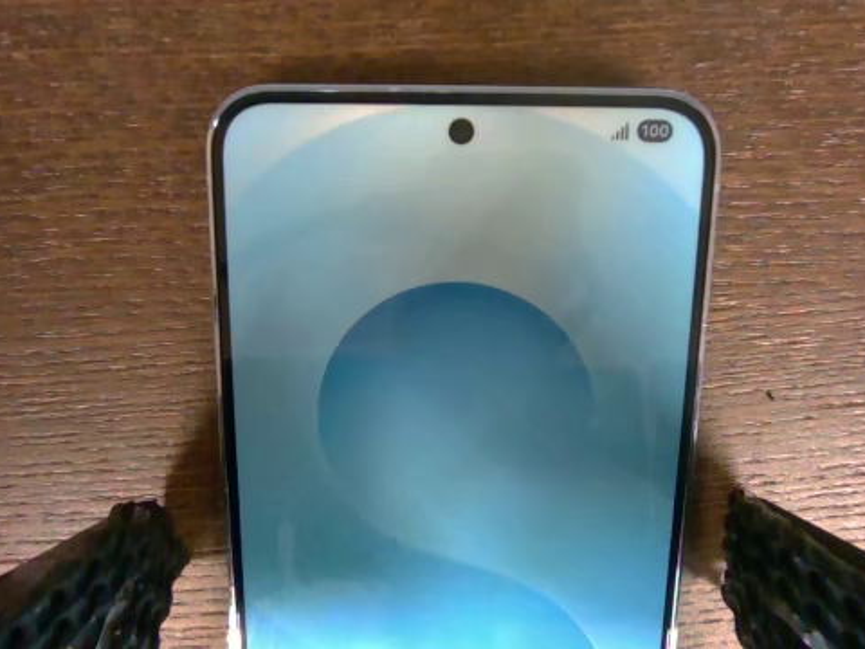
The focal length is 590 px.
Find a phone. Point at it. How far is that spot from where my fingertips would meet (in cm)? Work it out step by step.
Where the fingertips would meet: at (449, 532), depth ≈ 9.5 cm
Phone: at (460, 226), depth ≈ 8.4 cm
Ahead = object depth - fingertip depth = 8.4 - 9.5 = -1.1 cm
Right of the fingertips ≈ 0.2 cm
Down from the fingertips ≈ -4.8 cm
Total distance = sqrt(ahead^2 + right^2 + down^2) = sqrt((-1.1)^2 + 0.2^2 + (-4.8)^2) = 4.9 cm
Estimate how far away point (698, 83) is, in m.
0.089
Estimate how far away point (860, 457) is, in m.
0.098
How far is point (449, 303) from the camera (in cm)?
8.6
